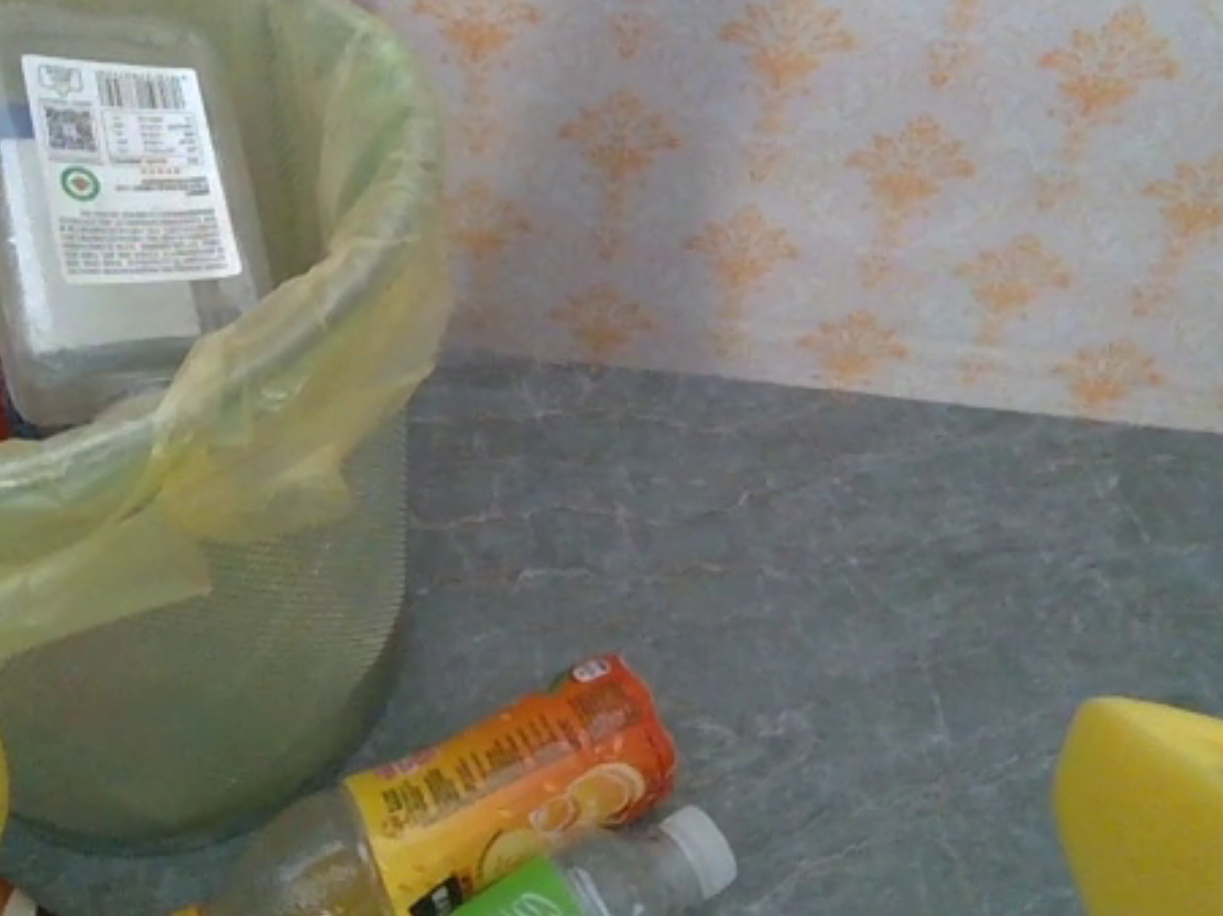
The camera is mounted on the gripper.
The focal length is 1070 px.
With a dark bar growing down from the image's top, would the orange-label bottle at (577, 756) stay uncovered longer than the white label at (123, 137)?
Yes

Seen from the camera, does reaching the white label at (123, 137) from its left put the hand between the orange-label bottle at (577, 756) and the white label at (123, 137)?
No

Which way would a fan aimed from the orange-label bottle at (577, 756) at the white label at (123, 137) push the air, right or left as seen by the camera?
Left

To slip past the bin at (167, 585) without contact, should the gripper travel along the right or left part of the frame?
Right

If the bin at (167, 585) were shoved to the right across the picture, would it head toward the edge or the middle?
The middle

